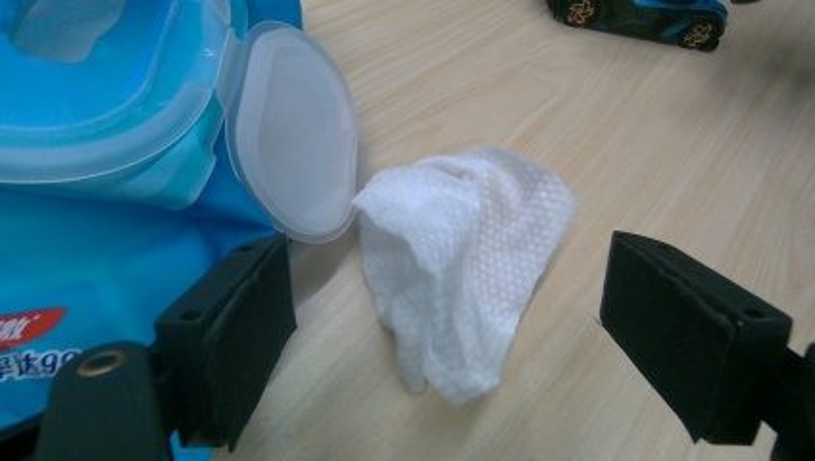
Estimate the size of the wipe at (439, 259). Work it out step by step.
Actual span ≈ 9.2 cm
Edge pixels: (397, 356), (489, 148)
Span in pixels = √((489 - 397)² + (356 - 148)²) = 227 px
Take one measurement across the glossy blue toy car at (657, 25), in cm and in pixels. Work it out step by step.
Actual span ≈ 10.7 cm
Edge pixels: (569, 25), (723, 25)
Span in pixels = 723 - 569 = 154 px
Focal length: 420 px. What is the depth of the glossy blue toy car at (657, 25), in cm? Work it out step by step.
Distance = focal length · actual span / span in pixels = 420 · 10.7 / 154 = 29.2 cm
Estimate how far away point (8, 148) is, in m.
0.09
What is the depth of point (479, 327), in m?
0.14
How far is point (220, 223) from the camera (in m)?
0.12
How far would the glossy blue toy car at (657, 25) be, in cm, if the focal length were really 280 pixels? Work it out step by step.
Distance = focal length · actual span / span in pixels = 280 · 10.7 / 154 = 19.5 cm
